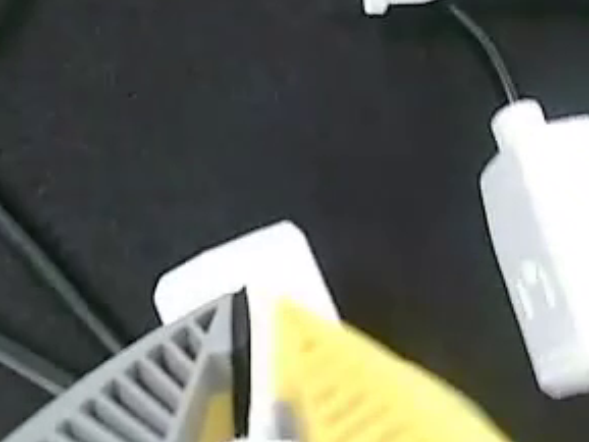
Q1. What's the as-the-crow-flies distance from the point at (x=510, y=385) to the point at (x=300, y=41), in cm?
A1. 8.3 cm

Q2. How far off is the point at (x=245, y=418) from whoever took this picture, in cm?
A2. 12.4 cm

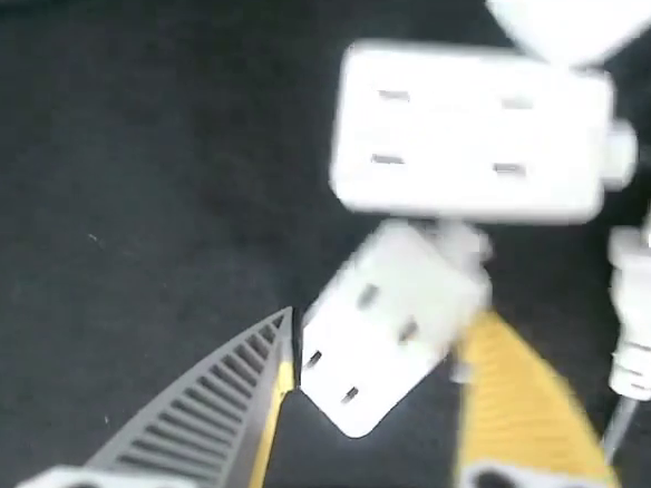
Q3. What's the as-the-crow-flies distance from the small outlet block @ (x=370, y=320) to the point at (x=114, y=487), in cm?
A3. 6.6 cm

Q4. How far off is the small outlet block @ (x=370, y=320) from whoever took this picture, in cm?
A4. 12.0 cm

